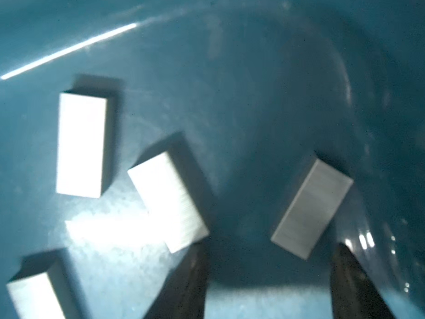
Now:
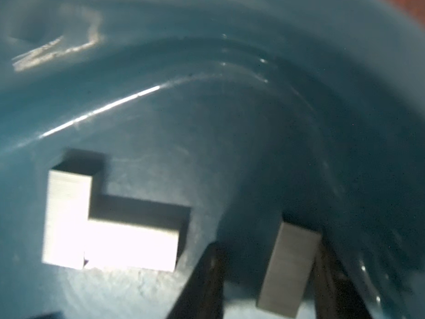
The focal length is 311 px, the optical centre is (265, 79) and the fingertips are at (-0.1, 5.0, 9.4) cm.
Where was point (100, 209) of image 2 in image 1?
[113, 141]
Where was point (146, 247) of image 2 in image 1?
[160, 181]
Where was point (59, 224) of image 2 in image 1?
[73, 151]
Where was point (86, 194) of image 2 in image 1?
[101, 118]
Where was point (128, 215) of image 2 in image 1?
[140, 150]
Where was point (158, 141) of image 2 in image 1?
[174, 72]
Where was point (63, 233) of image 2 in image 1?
[76, 160]
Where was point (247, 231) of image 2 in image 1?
[265, 173]
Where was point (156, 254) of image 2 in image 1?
[169, 190]
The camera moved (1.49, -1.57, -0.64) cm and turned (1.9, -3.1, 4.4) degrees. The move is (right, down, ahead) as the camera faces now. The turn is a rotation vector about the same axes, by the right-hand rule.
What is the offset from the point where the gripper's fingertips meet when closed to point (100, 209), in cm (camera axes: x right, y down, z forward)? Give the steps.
Match in image 1: (113, 141)
Lens distortion: small
Corrected for the turn = (113, 141) rotated by (-1.9, 3.1, -4.4) degrees = (138, 161)
Disparity in y = 161 - 209 = -48 px
Pixels from centre = 161 - 79 = 82 px
Depth = (focal length * move down - pixels from centre * move ahead) / disparity = (311 * (-1.57) - 82 * (-0.64)) / (-48) = (-488.27 - (-52.48)) / (-48) = -435.79 / (-48) = 9.1 cm
Right of the camera ≈ -4.8 cm
Down from the camera ≈ 3.6 cm
Offset = (right, down, depth) - fingertips = (-4.8, 3.6, 9.1) - (-0.1, 5.0, 9.4) = (-4.7, -1.4, -0.3) cm
Between the fingers? maybe
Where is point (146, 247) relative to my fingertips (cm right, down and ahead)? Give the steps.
Match in image 1: (160, 181)
Lens distortion: small, but non-square pixels can throw off triangulation
Depth by eye ≈ 9.0 cm
Right of the camera ≈ -3.4 cm
Down from the camera ≈ 4.5 cm
Offset = (right, down, depth) - fingertips = (-3.4, 4.5, 9.0) - (-0.1, 5.0, 9.4) = (-3.3, -0.5, -0.4) cm
Between the fingers? maybe
